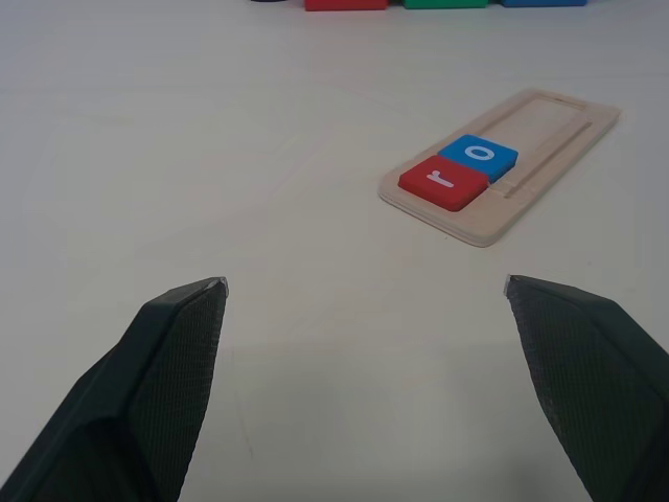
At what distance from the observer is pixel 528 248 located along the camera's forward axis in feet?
0.59

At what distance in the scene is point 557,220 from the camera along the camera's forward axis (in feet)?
0.64

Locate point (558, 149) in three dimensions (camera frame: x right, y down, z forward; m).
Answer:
(0.131, -0.062, 0.237)

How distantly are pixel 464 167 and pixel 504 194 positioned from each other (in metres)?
0.02

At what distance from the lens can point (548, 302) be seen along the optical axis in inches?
3.35

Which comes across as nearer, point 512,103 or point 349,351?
point 349,351

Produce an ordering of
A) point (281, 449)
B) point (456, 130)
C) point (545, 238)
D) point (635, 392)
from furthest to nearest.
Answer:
point (456, 130) → point (545, 238) → point (281, 449) → point (635, 392)

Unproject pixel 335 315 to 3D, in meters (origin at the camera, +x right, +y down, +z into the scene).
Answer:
(0.000, 0.022, 0.148)

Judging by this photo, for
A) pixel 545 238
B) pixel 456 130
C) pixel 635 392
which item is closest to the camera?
pixel 635 392

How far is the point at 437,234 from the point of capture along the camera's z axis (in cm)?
18.8

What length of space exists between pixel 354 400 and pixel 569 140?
0.21 m

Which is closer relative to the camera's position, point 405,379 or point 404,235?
point 405,379

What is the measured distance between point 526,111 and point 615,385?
262 mm

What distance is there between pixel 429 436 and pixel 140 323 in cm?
8.2

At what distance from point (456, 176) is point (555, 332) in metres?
0.13

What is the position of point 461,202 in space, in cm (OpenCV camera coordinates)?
(5.9, -2.4, 19.0)

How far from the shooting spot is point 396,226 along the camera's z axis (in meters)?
0.19

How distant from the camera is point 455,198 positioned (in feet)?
0.62

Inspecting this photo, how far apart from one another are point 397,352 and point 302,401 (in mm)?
35

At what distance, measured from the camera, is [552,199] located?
207 mm

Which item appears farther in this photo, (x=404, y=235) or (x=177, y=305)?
(x=404, y=235)

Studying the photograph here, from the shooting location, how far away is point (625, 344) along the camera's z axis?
0.216 feet

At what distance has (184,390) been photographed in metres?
0.07
